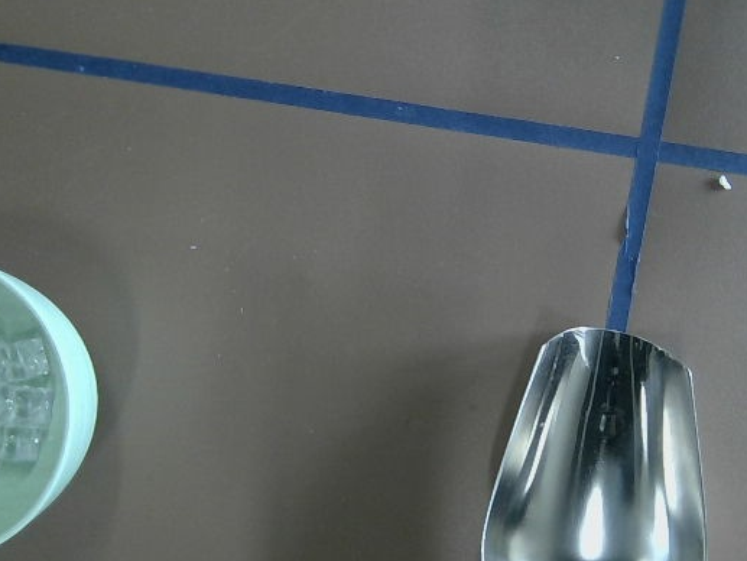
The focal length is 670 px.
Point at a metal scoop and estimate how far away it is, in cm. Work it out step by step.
Position in the image: (594, 527)
Edges: (490, 502), (702, 502)
Apparent size = 702 − 490 = 212 px
True size ≈ 9.7 cm
Distance from the camera = focal length × true size / apparent size = 670 × 9.7 / 212 = 30.7 cm
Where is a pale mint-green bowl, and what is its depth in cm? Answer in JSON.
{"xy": [23, 490], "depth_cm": 32.6}
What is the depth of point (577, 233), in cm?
32.6
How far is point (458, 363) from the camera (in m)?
0.330
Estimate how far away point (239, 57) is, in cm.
33.4
